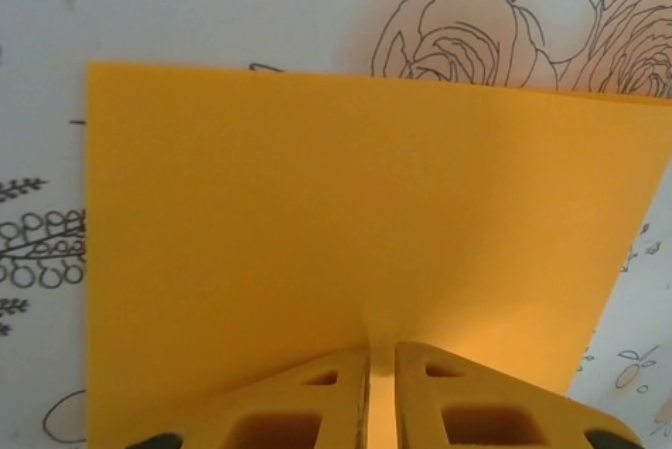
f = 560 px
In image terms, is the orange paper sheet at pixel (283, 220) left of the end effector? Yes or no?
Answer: Yes
